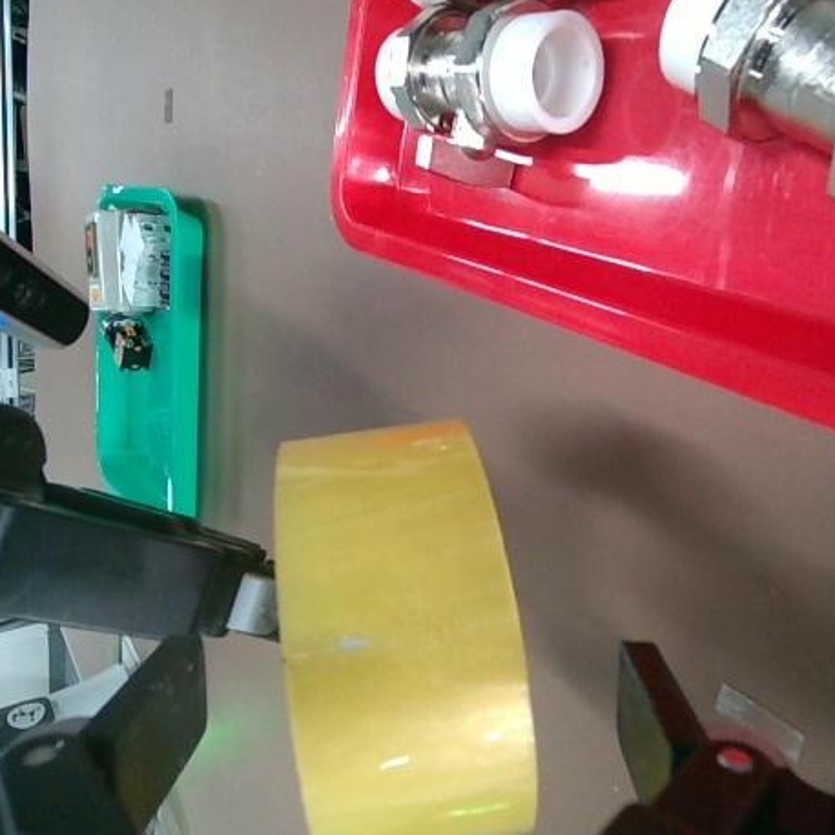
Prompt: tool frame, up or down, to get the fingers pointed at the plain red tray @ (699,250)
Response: Up.

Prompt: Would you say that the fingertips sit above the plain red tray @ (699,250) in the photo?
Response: No.

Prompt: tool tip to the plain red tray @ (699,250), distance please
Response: Roughly 16.5 centimetres.

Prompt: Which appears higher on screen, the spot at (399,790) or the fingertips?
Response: The fingertips.

